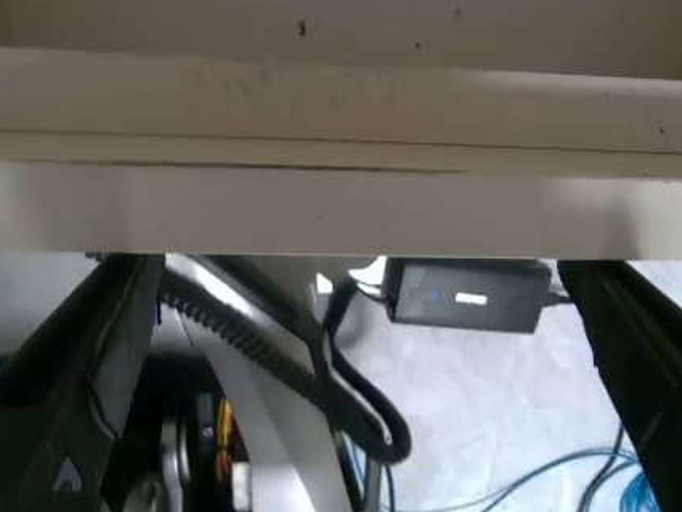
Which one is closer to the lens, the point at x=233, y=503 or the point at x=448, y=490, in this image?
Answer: The point at x=233, y=503
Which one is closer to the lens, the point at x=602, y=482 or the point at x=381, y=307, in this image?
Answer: The point at x=381, y=307
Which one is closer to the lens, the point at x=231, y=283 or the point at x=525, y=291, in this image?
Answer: The point at x=231, y=283
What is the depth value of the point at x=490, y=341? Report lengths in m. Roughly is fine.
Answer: About 0.76 m
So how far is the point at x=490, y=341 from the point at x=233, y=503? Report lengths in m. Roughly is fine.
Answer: About 0.41 m
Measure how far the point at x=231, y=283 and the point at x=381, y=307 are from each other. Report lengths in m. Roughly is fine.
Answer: About 0.34 m
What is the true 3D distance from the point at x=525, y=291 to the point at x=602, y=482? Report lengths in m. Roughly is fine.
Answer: About 0.45 m
